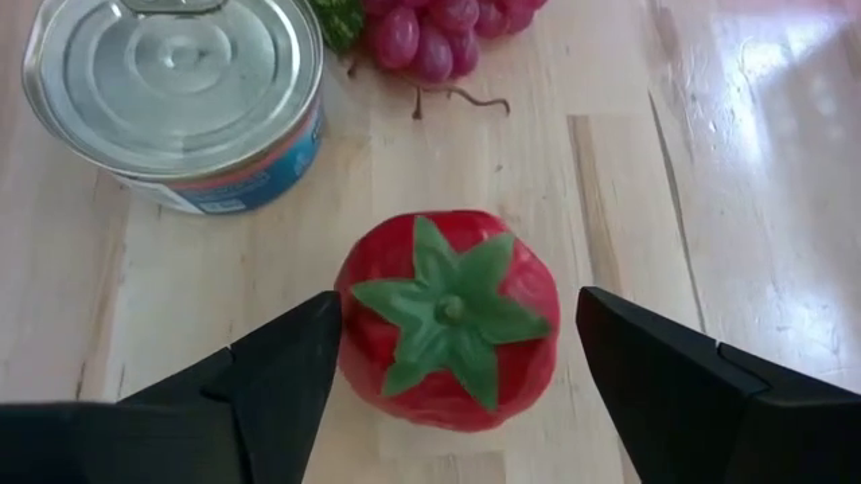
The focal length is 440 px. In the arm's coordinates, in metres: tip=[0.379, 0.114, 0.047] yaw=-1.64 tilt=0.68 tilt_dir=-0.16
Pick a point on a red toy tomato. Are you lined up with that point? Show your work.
Red toy tomato: pixel (451, 323)
Spot straight below the gripper: (470, 312)
Gap right in the image ≈ -0.006 m
Gap up in the image ≈ -0.003 m
Image right, in the arm's axes = (cos(yaw), sin(yaw)) = (cos(-1.64), sin(-1.64)) = (-0.069, -0.998)
Image up, in the arm's axes = (-sin(yaw), cos(yaw)) = (0.998, -0.069)
Move = gap right × image right + gap up × image up = -0.006 × (-0.069, -0.998) + (-0.003) × (0.998, -0.069) = (-0.003, 0.006) m
New position = tip + move = (0.379, 0.114) + (-0.003, 0.006) = (0.376, 0.120) m
Distance to move = √((-0.003)² + 0.006²) = 0.007 m
Lined up (within 0.02 m)? 0.007 < 0.02, so yes
